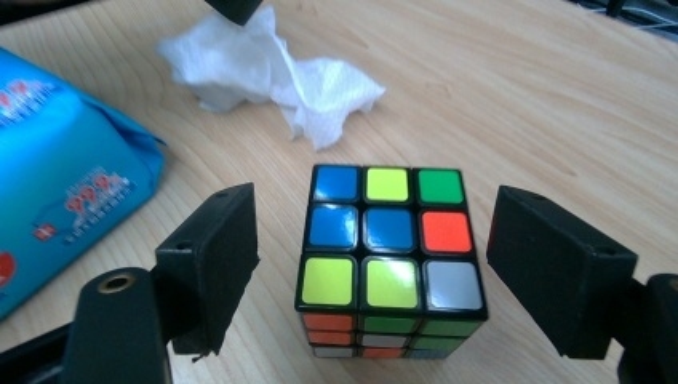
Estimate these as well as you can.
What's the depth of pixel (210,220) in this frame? About 76 mm
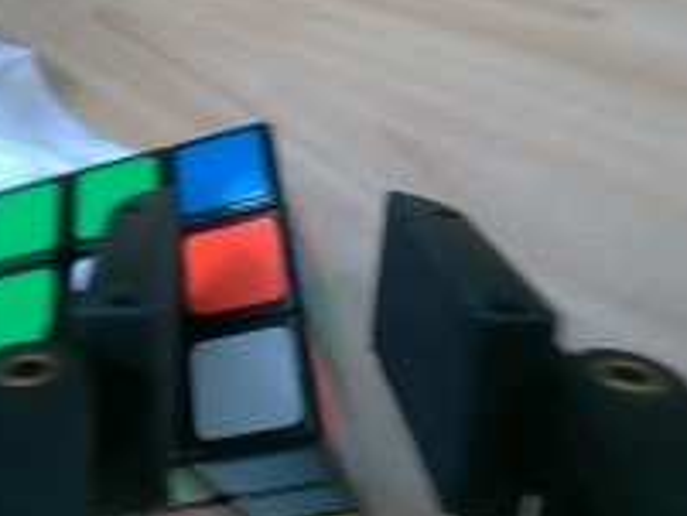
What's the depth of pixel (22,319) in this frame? About 91 mm
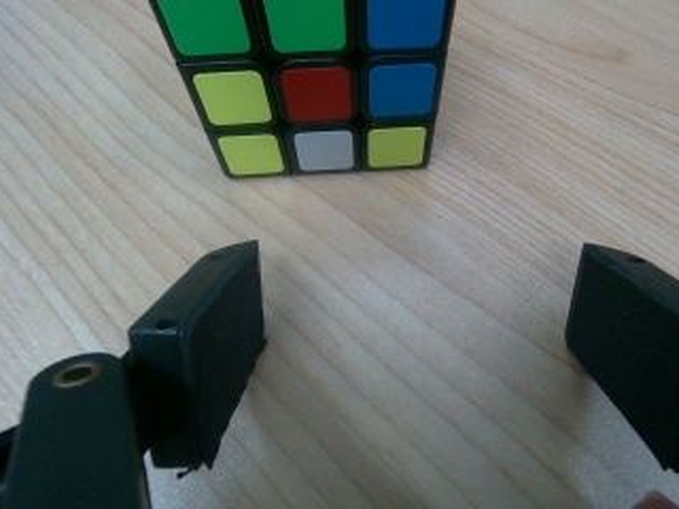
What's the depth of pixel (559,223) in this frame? About 115 mm
